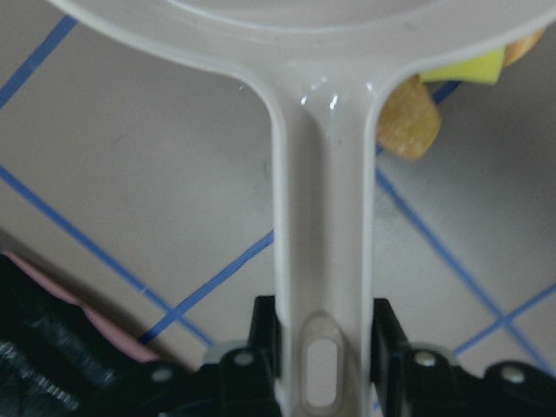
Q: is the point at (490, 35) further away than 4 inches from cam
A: Yes.
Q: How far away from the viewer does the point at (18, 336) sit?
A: ~0.384 meters.
